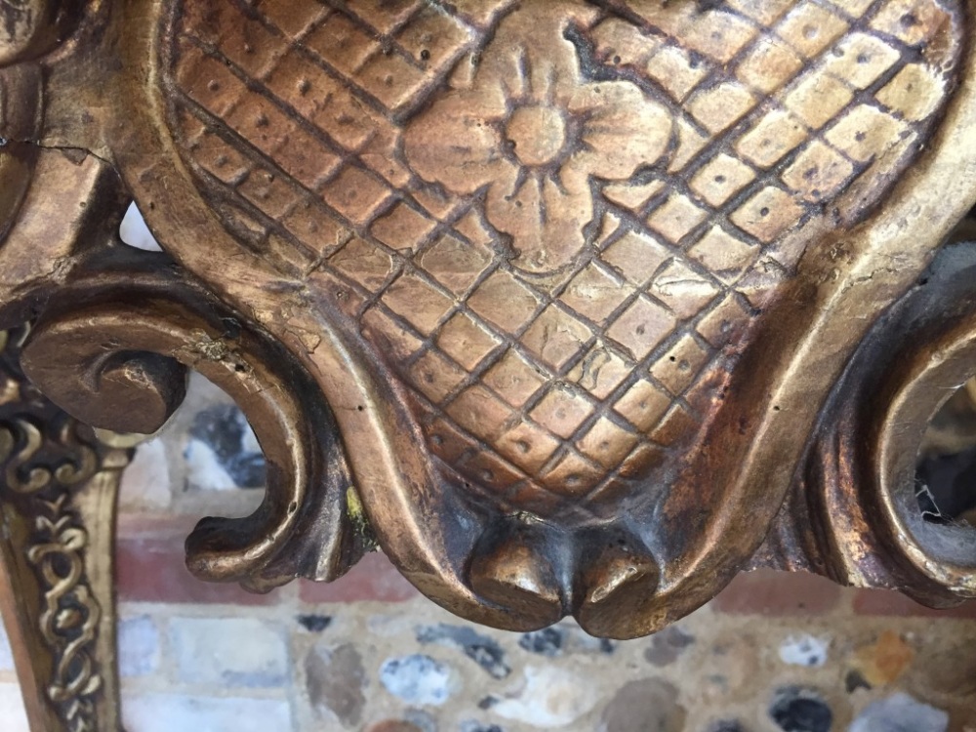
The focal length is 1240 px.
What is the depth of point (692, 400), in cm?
29.2
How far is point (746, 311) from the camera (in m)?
0.286
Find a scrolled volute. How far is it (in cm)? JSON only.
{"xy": [145, 383], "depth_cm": 31.7}
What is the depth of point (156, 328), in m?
0.304
